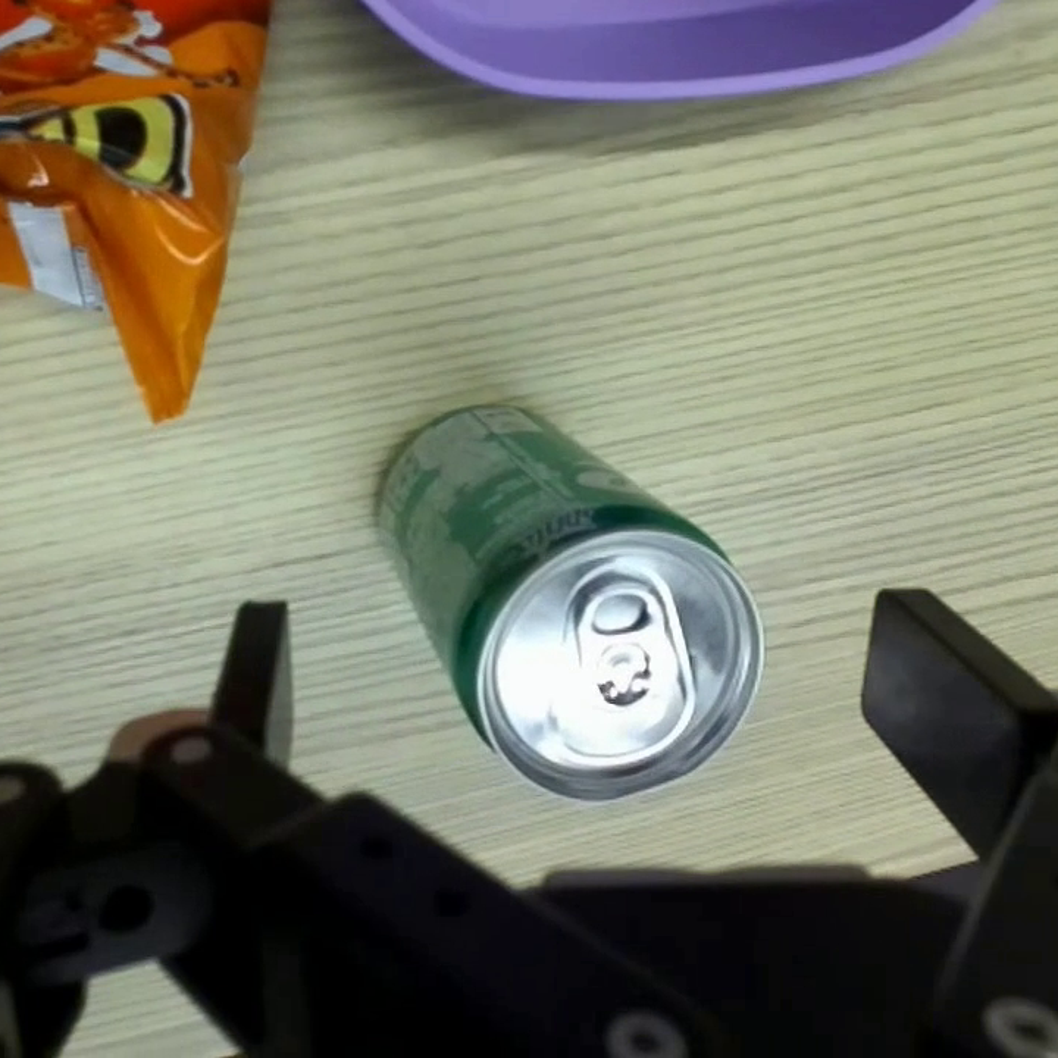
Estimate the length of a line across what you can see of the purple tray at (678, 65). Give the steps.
Physical size ≈ 11.5 cm
Edge pixels: (418, 50), (929, 50)
Size in the image = 929 − 418 = 511 px
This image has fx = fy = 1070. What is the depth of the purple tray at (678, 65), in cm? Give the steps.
Depth = focal length × physical size / size in the image = 1070 × 11.5 / 511 = 24.1 cm
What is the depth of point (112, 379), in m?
0.263
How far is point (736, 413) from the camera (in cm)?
29.5
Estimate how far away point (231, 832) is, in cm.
9.7
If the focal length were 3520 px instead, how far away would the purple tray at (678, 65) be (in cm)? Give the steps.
Depth = focal length × physical size / size in the image = 3520 × 11.5 / 511 = 79.2 cm
